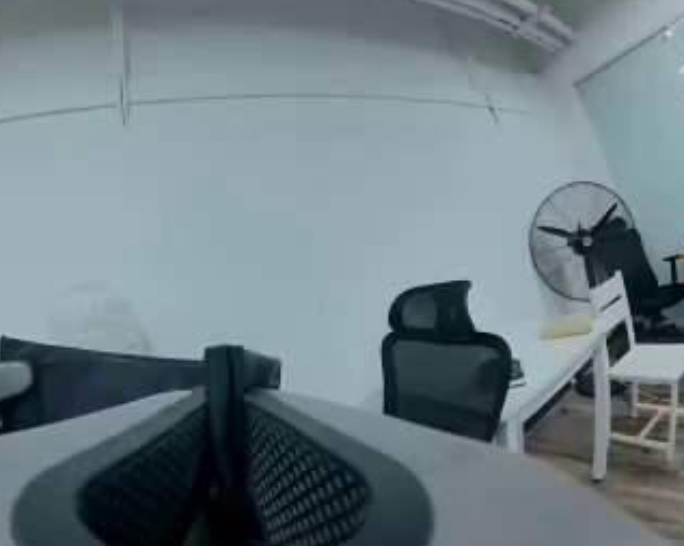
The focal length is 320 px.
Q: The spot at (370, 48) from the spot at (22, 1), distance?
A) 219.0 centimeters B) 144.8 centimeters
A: A) 219.0 centimeters
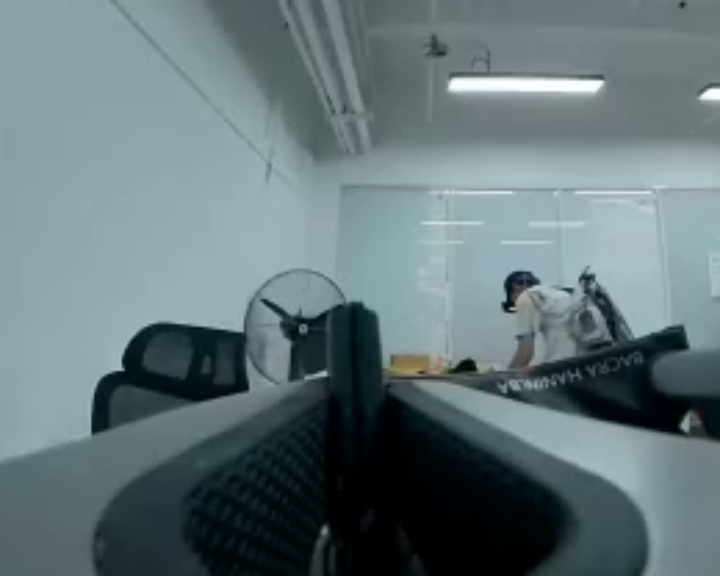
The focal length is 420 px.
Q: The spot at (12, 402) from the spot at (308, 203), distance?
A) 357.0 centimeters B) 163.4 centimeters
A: A) 357.0 centimeters
